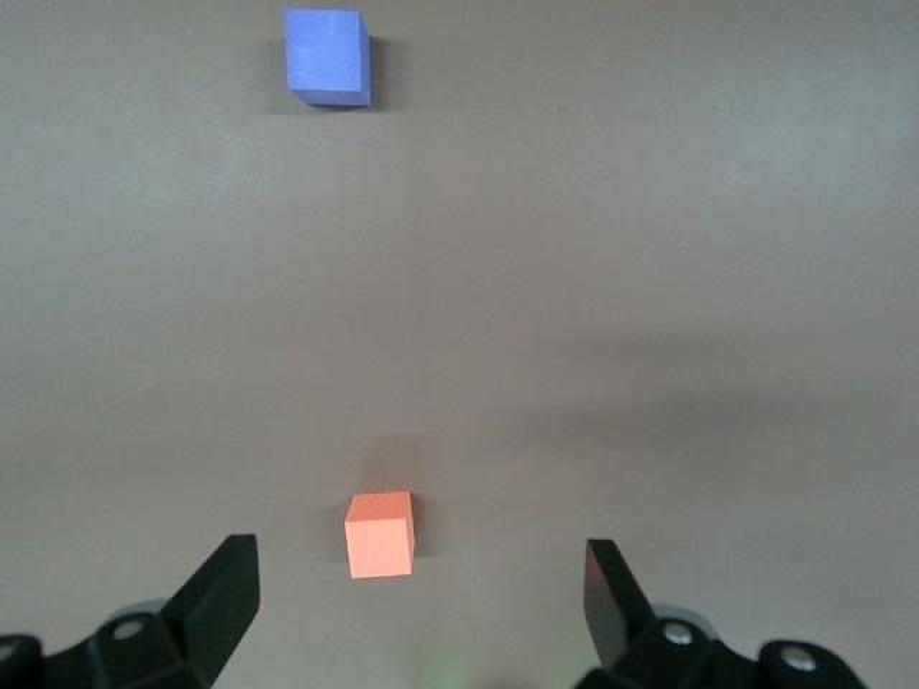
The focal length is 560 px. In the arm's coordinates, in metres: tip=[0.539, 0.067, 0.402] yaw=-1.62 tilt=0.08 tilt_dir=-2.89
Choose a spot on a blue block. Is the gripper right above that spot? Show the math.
Blue block: pixel (326, 39)
Where the gripper would land: (438, 328)
Error right in the image ≈ -0.083 m
Error up in the image ≈ 0.246 m
Image right, in the arm's axes = (cos(yaw), sin(yaw)) = (cos(-1.62), sin(-1.62)) = (-0.049, -0.999)
Image up, in the arm's axes = (-sin(yaw), cos(yaw)) = (0.999, -0.049)
Move = error right × image right + error up × image up = -0.083 × (-0.049, -0.999) + 0.246 × (0.999, -0.049) = (0.250, 0.071) m
Target = tip + move = (0.539, 0.067) + (0.250, 0.071) = (0.789, 0.138) m
Distance to move = √(0.250² + 0.071²) = 0.260 m
Lined up (within 0.02 m)? 0.260 ≥ 0.02, so no
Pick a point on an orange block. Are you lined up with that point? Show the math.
Orange block: pixel (378, 523)
Where the gripper would land: (438, 328)
Error right in the image ≈ -0.062 m
Error up in the image ≈ -0.183 m
Image right, in the arm's axes = (cos(yaw), sin(yaw)) = (cos(-1.62), sin(-1.62)) = (-0.049, -0.999)
Image up, in the arm's axes = (-sin(yaw), cos(yaw)) = (0.999, -0.049)
Move = error right × image right + error up × image up = -0.062 × (-0.049, -0.999) + (-0.183) × (0.999, -0.049) = (-0.180, 0.071) m
Target = tip + move = (0.539, 0.067) + (-0.180, 0.071) = (0.359, 0.138) m
Distance to move = √((-0.180)² + 0.071²) = 0.193 m
Lined up (within 0.02 m)? 0.193 ≥ 0.02, so no
